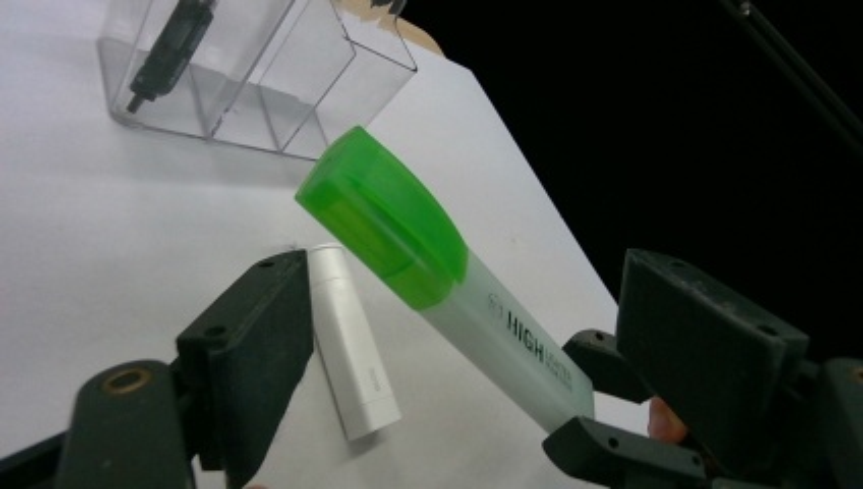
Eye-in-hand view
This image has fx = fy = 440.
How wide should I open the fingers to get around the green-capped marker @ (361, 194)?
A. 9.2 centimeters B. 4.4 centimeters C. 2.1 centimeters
C
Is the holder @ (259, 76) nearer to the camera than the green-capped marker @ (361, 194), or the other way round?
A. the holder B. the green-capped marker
B
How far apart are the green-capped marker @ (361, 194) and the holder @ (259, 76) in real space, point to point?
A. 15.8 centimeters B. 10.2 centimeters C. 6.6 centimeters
A
